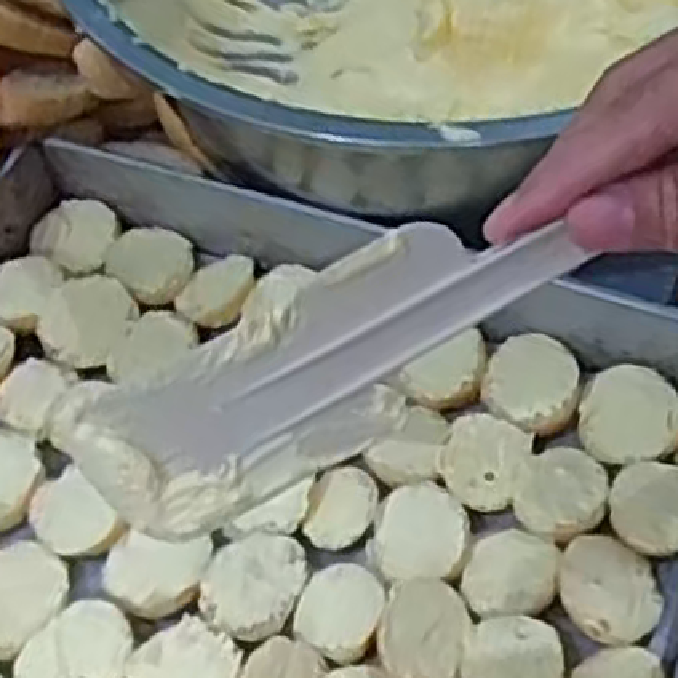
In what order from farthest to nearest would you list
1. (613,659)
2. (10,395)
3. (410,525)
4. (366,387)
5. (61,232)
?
(61,232) → (10,395) → (410,525) → (613,659) → (366,387)

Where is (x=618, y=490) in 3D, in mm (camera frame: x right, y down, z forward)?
(114, 62, 465)

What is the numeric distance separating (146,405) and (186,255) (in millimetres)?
314

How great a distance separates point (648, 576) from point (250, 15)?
0.398 meters

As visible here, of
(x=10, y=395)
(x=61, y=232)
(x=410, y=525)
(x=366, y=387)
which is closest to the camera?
(x=366, y=387)

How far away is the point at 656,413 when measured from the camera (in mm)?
475

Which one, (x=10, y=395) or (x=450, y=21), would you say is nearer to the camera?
(x=10, y=395)

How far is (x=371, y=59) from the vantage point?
608 mm

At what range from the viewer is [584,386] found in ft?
1.614

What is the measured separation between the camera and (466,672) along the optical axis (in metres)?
0.429

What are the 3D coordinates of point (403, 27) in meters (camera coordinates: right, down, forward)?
(0.035, -0.171, 0.621)

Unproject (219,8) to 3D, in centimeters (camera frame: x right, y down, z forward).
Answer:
(-6.9, -19.1, 66.1)

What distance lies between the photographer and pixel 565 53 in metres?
0.599

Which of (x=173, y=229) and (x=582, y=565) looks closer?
(x=582, y=565)

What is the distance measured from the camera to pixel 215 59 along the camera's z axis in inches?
25.34

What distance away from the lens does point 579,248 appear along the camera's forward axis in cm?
26.8

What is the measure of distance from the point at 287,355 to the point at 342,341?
13mm

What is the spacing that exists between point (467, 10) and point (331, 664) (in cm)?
33.1

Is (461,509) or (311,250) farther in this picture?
(311,250)

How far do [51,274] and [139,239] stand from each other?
0.043 m

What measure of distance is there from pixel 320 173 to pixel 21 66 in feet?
0.591

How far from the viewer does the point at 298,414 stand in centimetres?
26.6

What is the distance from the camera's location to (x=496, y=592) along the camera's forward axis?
450 millimetres
